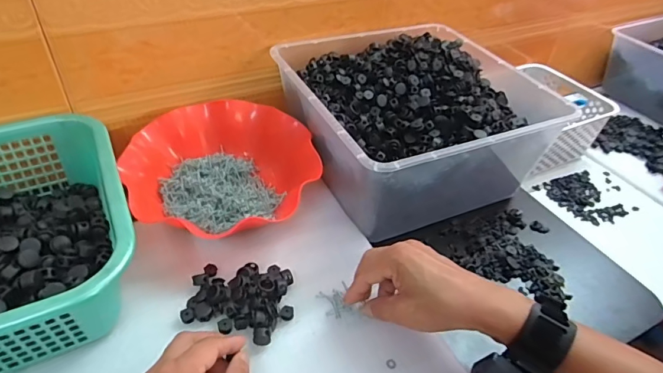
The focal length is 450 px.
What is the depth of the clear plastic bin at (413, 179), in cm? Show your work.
Opposite edges: (329, 189), (576, 107)
Actual size ~ 36.0 cm
Apparent size = sqrt((576 - 329)**2 + (189 - 107)**2) = 260 px
Distance = focal length * actual size / apparent size = 450 * 36.0 / 260 = 62.3 cm
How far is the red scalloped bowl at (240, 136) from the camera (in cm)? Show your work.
Opposite edges: (116, 166), (322, 166)
Actual size ~ 25.8 cm
Apparent size = 322 - 116 = 206 px
Distance = focal length * actual size / apparent size = 450 * 25.8 / 206 = 56.4 cm
